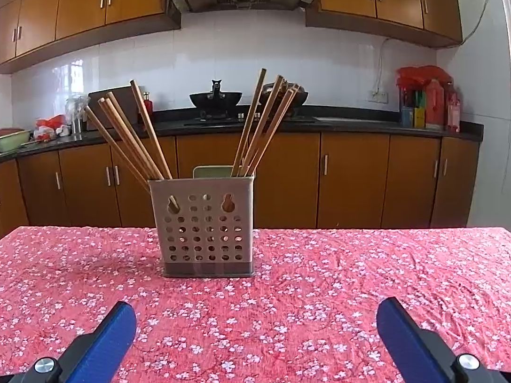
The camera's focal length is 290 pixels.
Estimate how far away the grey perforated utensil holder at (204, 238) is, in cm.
38.1
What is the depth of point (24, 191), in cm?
145.7
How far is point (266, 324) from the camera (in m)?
0.305
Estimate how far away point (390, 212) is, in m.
1.630
